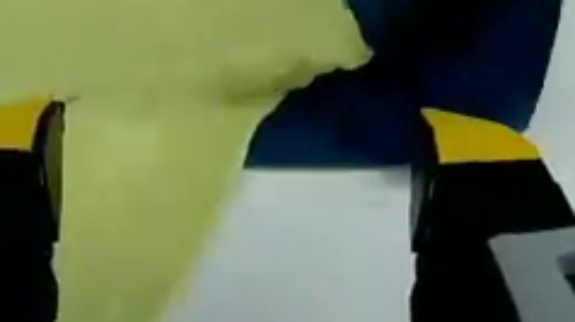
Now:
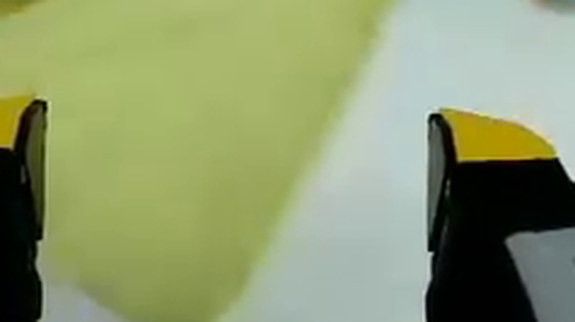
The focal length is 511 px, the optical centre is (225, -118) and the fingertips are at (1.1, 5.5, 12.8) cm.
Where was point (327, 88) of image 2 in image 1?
[165, 265]
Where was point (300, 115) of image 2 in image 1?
[140, 288]
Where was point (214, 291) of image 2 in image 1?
out of view
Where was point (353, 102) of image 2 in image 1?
[190, 286]
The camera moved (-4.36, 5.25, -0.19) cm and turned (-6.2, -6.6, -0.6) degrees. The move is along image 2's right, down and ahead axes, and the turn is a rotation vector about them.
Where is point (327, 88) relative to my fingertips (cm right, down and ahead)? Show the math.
Same point in image 1: (165, 265)
Lens distortion: too large to triangulate
Depth ~ 17.7 cm
Right of the camera ~ 3.8 cm
Down from the camera ~ 7.7 cm
Offset = (right, down, depth) - fingertips = (3.8, 7.7, 17.7) - (1.1, 5.5, 12.8) = (2.7, 2.2, 4.9) cm
Between the fingers? no
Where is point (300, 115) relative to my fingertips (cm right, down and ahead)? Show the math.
Same point in image 1: (140, 288)
Lens distortion: too large to triangulate
Depth ~ 17.2 cm
Right of the camera ~ 2.7 cm
Down from the camera ~ 8.5 cm
Offset = (right, down, depth) - fingertips = (2.7, 8.5, 17.2) - (1.1, 5.5, 12.8) = (1.6, 3.0, 4.4) cm
Between the fingers? no
